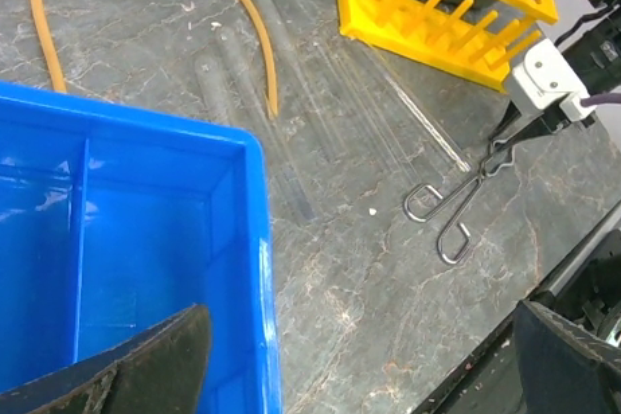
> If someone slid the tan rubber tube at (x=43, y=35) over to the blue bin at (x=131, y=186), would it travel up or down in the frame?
Down
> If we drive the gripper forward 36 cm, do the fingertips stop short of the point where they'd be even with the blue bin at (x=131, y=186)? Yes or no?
No
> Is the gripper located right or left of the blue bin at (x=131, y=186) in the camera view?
Right
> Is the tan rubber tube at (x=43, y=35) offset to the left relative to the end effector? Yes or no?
Yes
